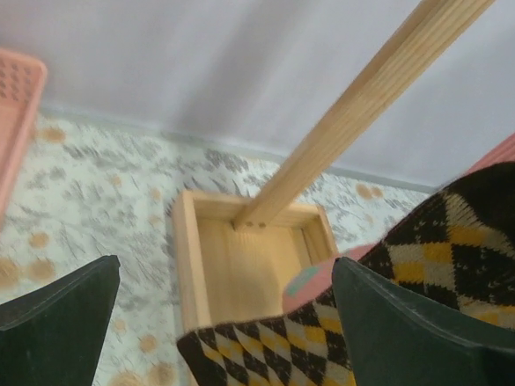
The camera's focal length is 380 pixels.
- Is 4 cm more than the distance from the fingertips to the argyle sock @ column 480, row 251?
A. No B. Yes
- A
